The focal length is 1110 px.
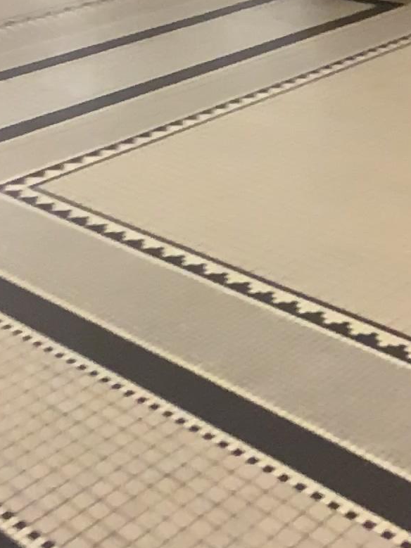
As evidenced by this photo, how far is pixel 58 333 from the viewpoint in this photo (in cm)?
268

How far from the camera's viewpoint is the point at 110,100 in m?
4.20

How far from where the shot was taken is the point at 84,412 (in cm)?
239

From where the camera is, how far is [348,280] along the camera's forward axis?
287cm

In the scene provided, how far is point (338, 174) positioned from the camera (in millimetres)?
3501

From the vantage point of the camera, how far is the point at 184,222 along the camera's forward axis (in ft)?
10.6

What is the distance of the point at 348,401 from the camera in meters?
2.39

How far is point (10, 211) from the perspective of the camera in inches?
131

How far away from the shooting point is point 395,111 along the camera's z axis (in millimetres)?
4017
